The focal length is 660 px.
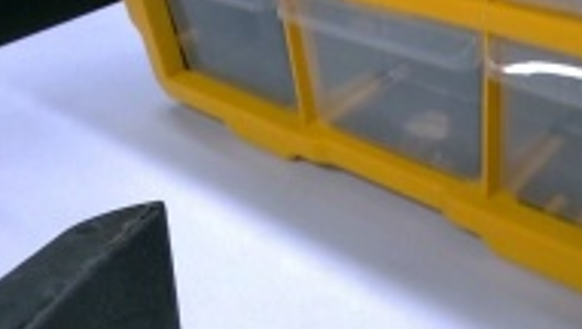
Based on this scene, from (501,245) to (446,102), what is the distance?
7.1 cm

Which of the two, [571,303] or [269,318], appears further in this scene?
[269,318]

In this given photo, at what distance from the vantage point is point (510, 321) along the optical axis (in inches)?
10.40

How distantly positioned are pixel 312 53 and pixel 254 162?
0.082 meters

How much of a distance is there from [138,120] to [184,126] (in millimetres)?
34

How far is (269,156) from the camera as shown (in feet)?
1.318

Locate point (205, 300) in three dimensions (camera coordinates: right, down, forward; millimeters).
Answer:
(-37, 62, 313)

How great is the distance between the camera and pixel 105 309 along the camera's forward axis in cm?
8.1

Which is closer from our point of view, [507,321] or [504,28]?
[504,28]

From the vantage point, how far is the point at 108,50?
22.56 inches

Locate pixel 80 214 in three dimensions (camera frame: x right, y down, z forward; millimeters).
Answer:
(-109, 27, 384)

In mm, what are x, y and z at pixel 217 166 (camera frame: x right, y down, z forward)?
(-40, 1, 405)

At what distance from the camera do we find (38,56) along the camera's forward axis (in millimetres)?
580

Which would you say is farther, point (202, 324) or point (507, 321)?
point (202, 324)

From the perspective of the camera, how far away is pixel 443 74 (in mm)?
287

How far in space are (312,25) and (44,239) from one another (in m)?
0.178

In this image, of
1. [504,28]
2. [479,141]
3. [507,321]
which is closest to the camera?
[504,28]

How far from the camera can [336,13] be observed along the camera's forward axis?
0.308 meters

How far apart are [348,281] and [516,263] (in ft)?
0.255

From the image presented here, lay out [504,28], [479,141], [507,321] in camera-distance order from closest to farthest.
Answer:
[504,28]
[507,321]
[479,141]

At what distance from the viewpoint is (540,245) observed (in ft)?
0.892

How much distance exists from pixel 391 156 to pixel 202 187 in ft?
0.368

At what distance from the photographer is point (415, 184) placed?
1.066ft
